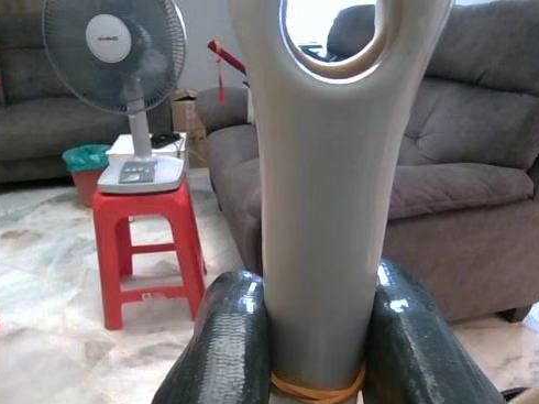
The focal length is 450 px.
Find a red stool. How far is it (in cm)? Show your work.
Position in the image: (114, 248)
Opposite edges: (99, 262), (199, 246)
Apparent size = sqrt((199 - 99)^2 + (262 - 246)^2) = 101 px
Physical size: about 28.1 cm
Depth = focal length * physical size / apparent size = 450 * 28.1 / 101 = 125.2 cm
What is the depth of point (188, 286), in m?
1.33
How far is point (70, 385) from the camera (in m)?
1.16
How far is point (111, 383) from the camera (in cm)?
116.8
